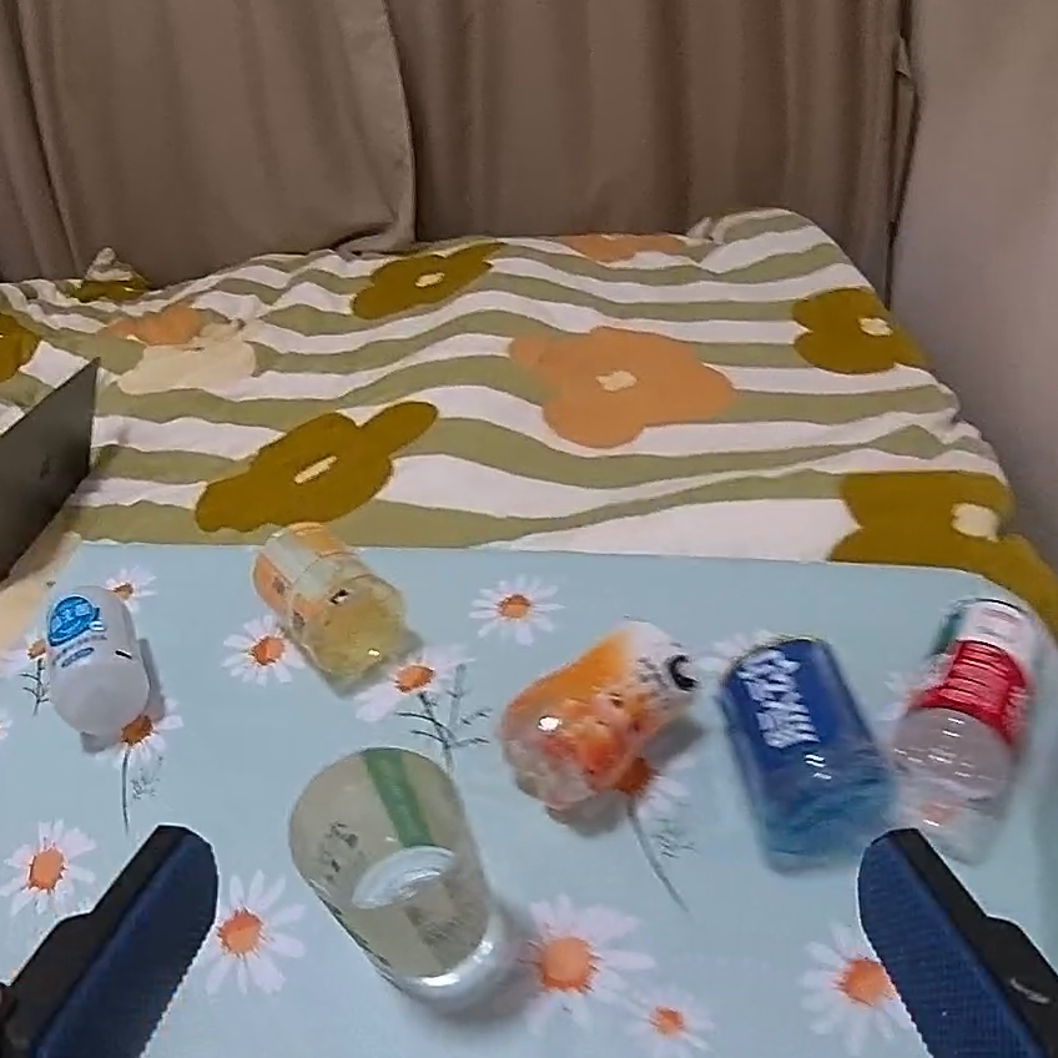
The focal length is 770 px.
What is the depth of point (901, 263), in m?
1.29
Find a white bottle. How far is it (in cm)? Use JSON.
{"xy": [96, 656], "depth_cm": 38.2}
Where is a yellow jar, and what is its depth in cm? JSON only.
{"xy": [331, 600], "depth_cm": 39.6}
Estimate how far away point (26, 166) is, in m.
1.24
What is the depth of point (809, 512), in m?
0.64
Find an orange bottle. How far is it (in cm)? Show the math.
Location: (599, 725)
Opposite edges: (515, 773), (688, 661)
Apparent size = √((688 − 515)² + (773 − 661)²) = 206 px
Physical size ≈ 9.8 cm
Distance = focal length × physical size / apparent size = 770 × 9.8 / 206 = 36.6 cm
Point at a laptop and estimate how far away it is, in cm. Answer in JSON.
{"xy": [13, 494], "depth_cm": 79.1}
